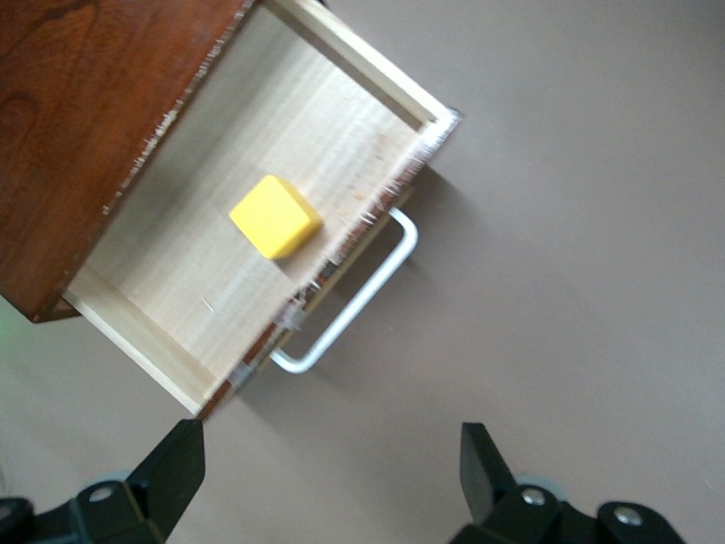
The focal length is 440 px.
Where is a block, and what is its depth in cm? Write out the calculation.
Location: (274, 215)
Opposite edges: (249, 192), (302, 245)
Size in the image = √((302 - 249)² + (245 - 192)²) = 75 px
True size ≈ 6.0 cm
Distance = focal length × true size / size in the image = 440 × 6.0 / 75 = 35.2 cm
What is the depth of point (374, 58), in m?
0.32
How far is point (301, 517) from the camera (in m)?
0.54
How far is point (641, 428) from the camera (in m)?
0.46
